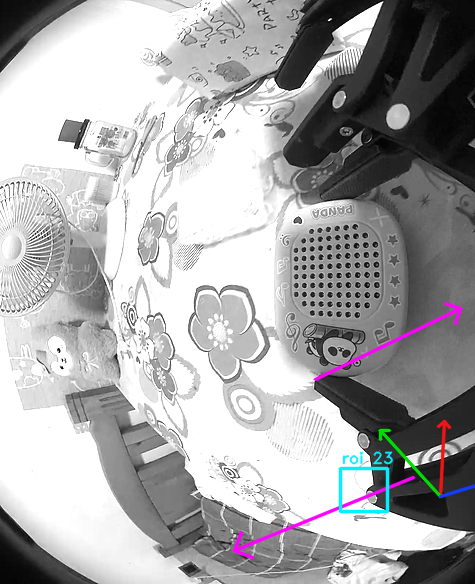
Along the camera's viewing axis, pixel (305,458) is 13.6 cm out.
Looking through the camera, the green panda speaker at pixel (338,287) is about 10.6 cm away.
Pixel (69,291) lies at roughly 39.7 cm from the camera.
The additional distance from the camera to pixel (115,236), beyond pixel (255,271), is 18.1 cm.
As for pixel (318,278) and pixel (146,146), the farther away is pixel (146,146).
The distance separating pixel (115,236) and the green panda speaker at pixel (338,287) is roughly 39.1 cm.
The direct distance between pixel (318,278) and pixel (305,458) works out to 14.1 cm.
